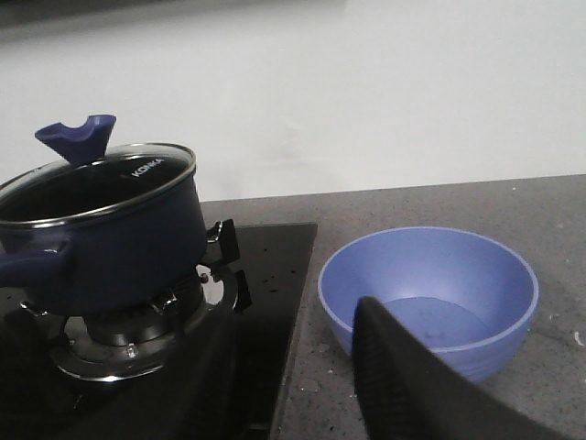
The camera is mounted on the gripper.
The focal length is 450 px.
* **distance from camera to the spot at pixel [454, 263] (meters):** 0.380
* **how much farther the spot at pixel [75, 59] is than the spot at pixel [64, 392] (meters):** 0.272
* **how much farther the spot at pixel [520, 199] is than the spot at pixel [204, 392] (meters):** 0.474
